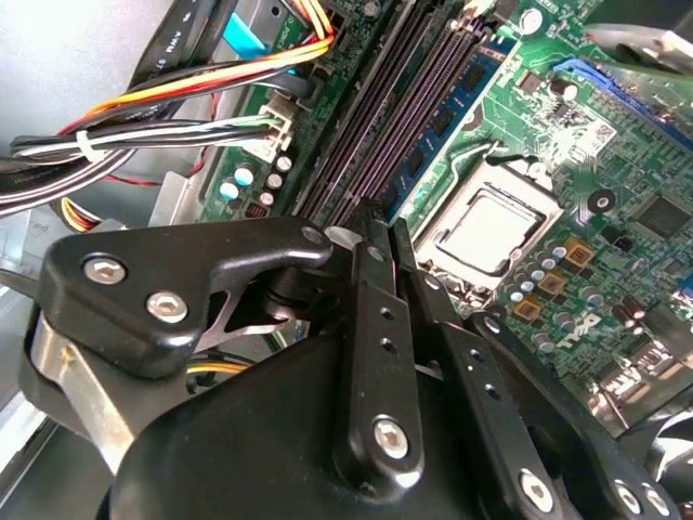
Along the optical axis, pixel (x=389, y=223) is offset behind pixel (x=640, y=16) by 2.0 inches.
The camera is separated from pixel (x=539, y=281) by 8.1 inches.
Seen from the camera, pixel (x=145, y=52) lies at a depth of 4.6 inches.
